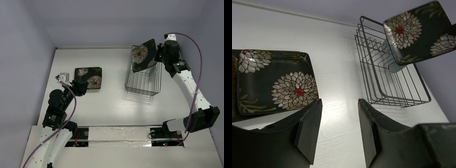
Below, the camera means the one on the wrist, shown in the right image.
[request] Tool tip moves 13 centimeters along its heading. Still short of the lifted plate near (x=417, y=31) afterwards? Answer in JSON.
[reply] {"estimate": true}
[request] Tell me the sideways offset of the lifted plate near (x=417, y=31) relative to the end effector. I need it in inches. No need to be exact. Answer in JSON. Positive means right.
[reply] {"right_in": 9}
